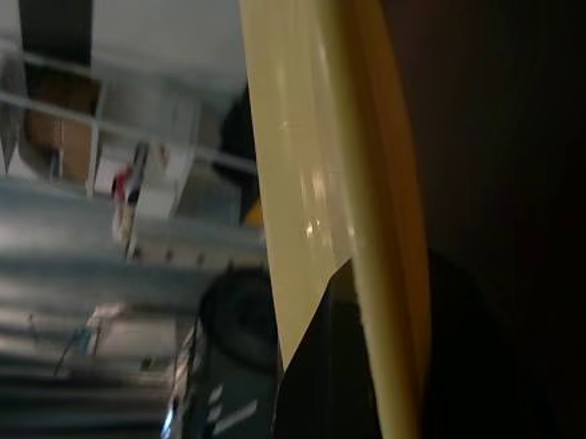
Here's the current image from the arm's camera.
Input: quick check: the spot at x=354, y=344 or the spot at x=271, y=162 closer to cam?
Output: The spot at x=354, y=344.
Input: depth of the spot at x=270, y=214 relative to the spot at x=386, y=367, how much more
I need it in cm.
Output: About 16.0 centimeters.
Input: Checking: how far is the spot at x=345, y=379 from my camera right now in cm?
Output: About 6.4 centimeters.
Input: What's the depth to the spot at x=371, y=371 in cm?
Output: About 6.4 centimeters.
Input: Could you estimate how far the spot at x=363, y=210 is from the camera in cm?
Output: About 6.1 centimeters.
